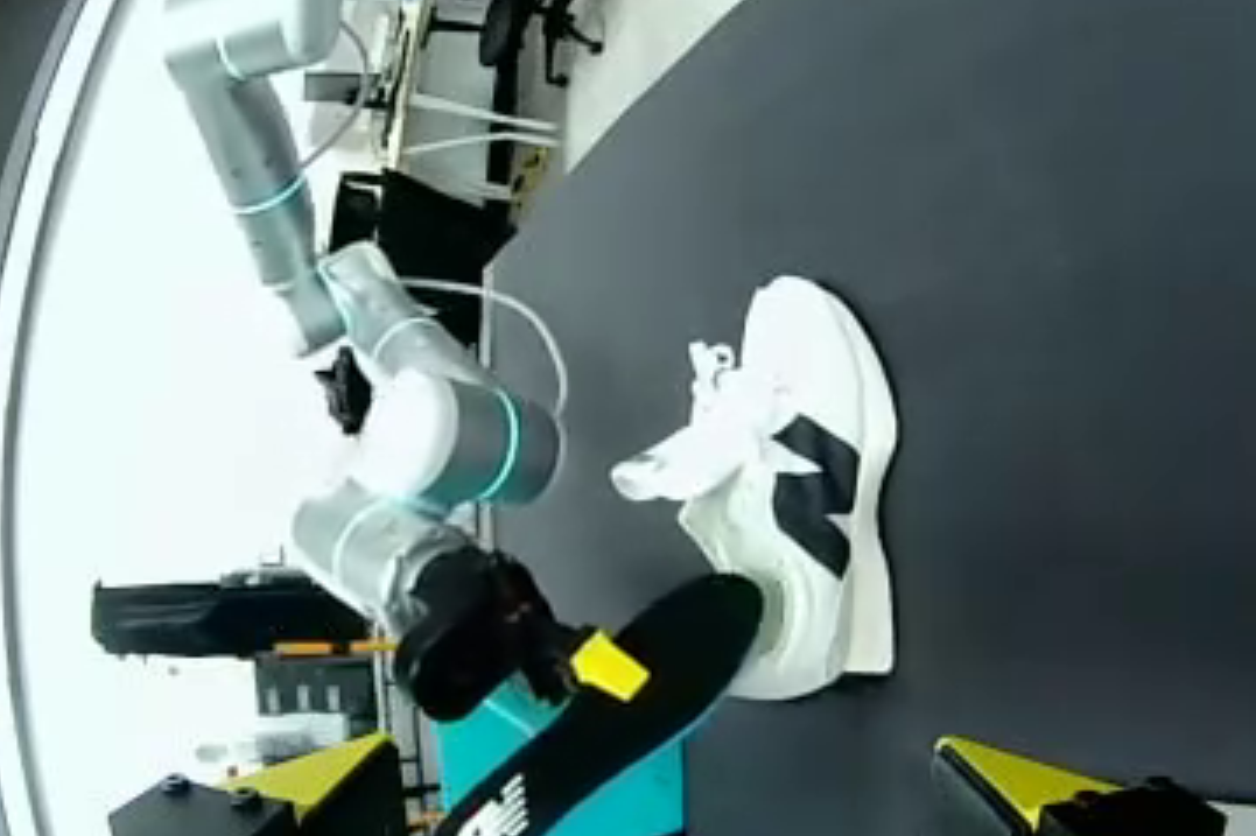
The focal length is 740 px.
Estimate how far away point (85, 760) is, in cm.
246.0
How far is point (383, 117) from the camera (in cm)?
328.2
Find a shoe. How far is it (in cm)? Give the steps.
Position in the image: (781, 456)
Endpoints: (702, 343), (890, 671)
Span in pixels = √((890 - 702)² + (671 - 343)²) = 378 px
Real span ≈ 26.0 cm
Depth = focal length · real span / span in pixels = 740 · 26.0 / 378 = 50.9 cm
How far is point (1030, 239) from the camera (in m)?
0.380
